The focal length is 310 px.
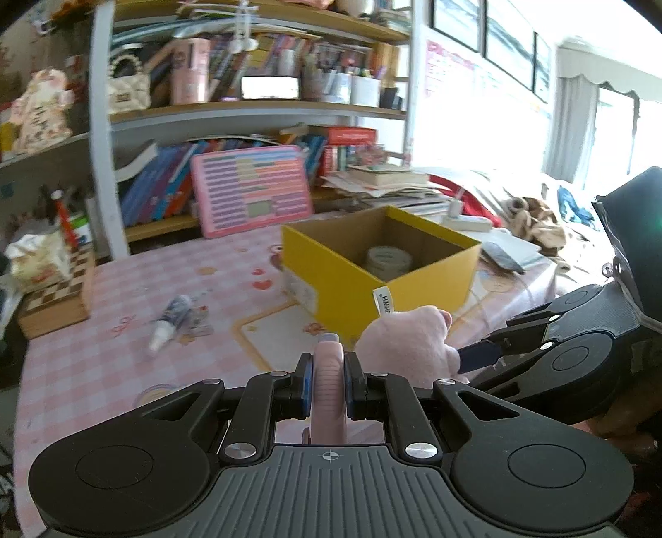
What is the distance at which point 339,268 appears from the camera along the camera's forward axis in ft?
1.23

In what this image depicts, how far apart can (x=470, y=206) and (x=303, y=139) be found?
804 millimetres

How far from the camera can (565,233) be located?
1515 mm

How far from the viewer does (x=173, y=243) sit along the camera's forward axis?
72.4 cm

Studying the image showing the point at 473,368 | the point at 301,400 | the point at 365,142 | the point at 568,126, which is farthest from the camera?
the point at 568,126

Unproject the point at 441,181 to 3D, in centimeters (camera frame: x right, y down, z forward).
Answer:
(47.9, -45.9, 124.3)

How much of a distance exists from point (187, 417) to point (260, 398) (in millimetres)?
22

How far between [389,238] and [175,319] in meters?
0.42

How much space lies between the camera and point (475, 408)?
0.259 ft

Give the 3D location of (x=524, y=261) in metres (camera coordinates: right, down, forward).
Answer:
(0.472, -0.061, 0.654)

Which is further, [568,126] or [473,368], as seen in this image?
[568,126]

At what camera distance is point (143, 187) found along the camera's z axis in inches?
25.03

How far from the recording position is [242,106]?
64.9 cm

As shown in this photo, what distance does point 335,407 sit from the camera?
0.357 ft

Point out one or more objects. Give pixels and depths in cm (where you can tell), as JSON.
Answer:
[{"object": "slim pink tube", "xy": [326, 385], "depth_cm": 11.5}, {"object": "plush pig", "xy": [408, 343], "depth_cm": 18.9}, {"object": "small packet", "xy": [198, 320], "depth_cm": 42.0}, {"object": "spray bottle", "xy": [171, 320], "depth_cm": 38.2}, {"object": "yellow box", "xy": [372, 282]}]

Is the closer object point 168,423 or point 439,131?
point 168,423

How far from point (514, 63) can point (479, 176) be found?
1219 mm

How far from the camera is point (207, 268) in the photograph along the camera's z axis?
0.57m
